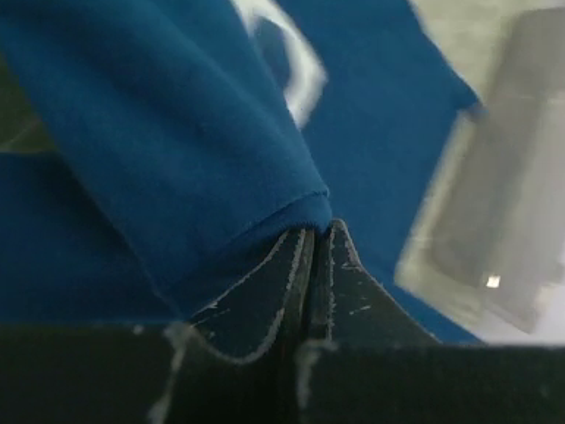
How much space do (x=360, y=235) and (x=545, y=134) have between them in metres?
0.366

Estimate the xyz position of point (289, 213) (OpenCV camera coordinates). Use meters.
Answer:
(0.002, 0.000, 0.155)

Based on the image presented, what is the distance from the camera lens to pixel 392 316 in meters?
0.084

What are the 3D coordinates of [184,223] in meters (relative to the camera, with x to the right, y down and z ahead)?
(-0.028, 0.003, 0.174)

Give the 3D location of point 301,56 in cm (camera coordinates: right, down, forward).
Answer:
(1.6, -12.7, 46.2)

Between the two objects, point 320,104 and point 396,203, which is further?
point 396,203

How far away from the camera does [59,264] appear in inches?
11.90

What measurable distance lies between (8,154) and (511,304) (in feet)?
2.593

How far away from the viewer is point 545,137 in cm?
77.3

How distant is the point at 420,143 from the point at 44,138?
42.5cm

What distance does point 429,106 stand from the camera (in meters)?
0.633

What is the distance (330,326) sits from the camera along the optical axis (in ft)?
0.264

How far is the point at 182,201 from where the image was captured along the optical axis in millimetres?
175

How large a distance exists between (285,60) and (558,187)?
639 mm

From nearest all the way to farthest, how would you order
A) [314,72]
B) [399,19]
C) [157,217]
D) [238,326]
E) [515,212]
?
1. [238,326]
2. [157,217]
3. [314,72]
4. [399,19]
5. [515,212]

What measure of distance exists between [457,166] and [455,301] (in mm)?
216

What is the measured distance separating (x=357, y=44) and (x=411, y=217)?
0.767ft

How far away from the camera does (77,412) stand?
0.034 meters

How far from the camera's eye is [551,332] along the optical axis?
2.904ft

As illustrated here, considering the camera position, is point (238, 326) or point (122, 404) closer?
point (122, 404)

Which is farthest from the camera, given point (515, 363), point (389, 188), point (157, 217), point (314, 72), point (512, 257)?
point (512, 257)

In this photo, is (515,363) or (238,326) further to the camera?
(238,326)

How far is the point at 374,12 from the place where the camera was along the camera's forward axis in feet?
1.693
